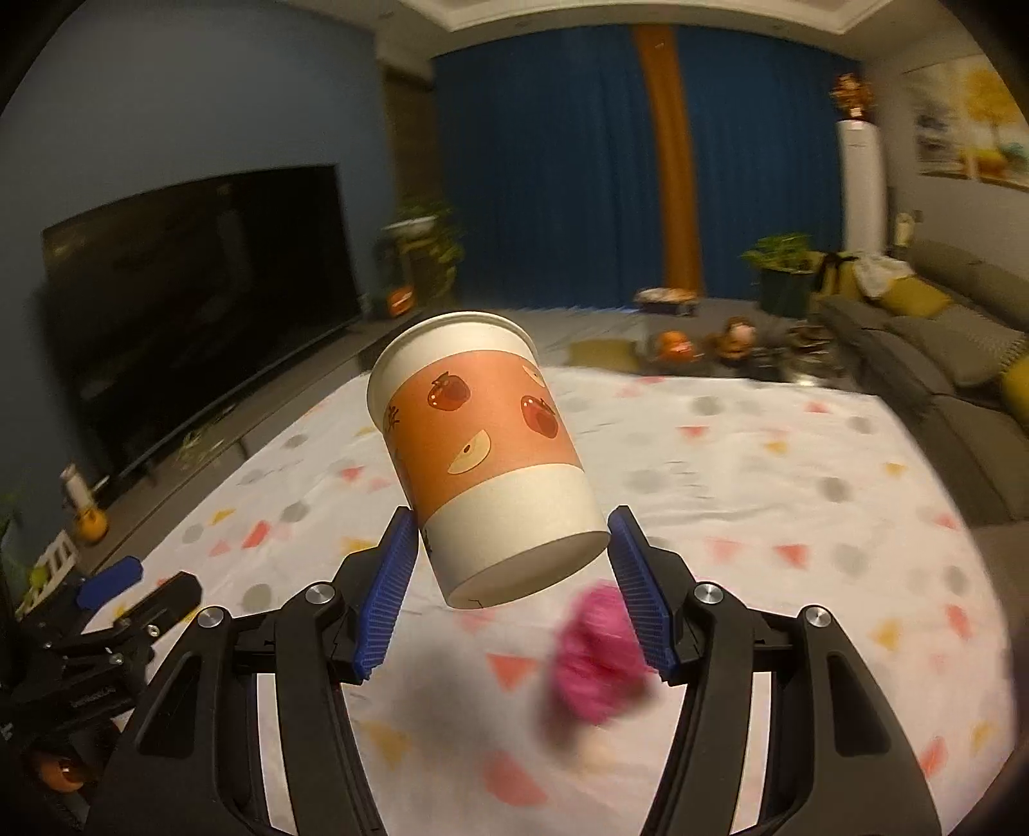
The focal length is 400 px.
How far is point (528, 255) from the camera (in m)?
3.052
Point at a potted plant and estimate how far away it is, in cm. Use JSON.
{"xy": [784, 259], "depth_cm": 98.3}
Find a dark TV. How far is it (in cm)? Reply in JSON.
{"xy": [177, 346], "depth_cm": 100.5}
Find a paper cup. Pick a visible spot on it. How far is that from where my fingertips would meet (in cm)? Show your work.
Where the fingertips would meet: at (515, 531), depth ≈ 12.9 cm
Paper cup: at (483, 456), depth ≈ 10.0 cm
Ahead = object depth − fingertip depth = 10.0 − 12.9 = -2.9 cm
Right of the fingertips ≈ -0.8 cm
Down from the fingertips ≈ -2.8 cm
Straight-line distance = √(ahead² + right² + down²) = √((-2.9)² + (-0.8)² + (-2.8)²) = 4.1 cm
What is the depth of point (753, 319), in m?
1.138
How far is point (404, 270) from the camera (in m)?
2.147
